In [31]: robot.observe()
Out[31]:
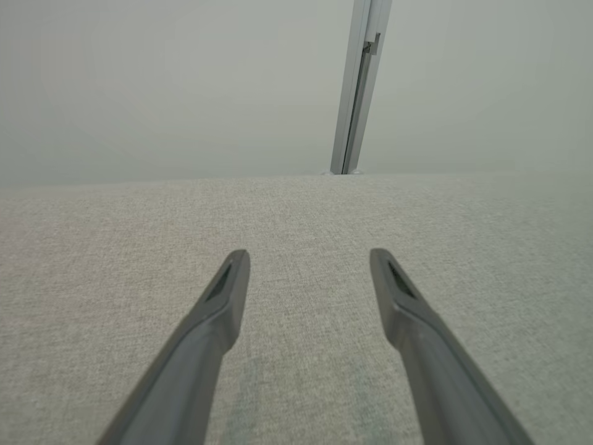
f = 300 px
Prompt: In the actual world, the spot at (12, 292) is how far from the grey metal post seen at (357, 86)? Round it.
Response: 58 cm

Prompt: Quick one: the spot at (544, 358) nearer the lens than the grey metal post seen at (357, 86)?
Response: yes

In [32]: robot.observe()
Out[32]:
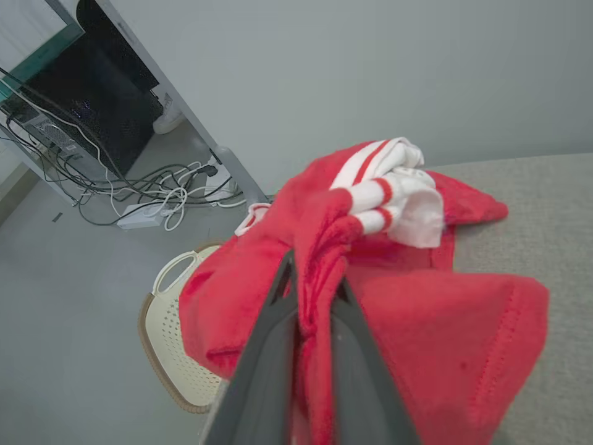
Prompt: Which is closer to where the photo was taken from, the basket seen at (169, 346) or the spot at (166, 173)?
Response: the basket seen at (169, 346)

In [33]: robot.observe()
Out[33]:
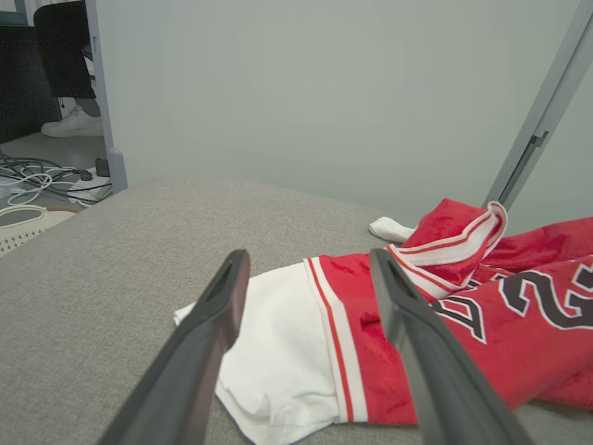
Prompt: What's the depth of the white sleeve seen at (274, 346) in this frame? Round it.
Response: 22 cm

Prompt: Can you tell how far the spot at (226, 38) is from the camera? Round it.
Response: 66 cm

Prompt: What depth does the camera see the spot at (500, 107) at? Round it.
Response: 60 cm

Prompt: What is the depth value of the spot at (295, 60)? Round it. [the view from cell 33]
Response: 65 cm

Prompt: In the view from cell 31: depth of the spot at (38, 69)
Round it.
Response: 45 cm

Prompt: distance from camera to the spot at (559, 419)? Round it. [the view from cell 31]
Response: 12 cm

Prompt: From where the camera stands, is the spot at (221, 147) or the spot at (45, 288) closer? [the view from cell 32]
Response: the spot at (221, 147)

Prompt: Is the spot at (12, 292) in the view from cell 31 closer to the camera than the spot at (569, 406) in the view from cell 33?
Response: yes

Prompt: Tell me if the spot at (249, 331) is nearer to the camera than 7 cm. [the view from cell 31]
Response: no

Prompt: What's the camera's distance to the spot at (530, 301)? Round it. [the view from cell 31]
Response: 18 cm

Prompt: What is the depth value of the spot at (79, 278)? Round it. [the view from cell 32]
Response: 111 cm

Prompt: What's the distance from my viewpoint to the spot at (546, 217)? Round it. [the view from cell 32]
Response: 20 cm

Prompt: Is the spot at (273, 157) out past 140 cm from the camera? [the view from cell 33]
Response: no

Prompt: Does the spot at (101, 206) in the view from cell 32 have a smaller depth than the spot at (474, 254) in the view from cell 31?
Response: no

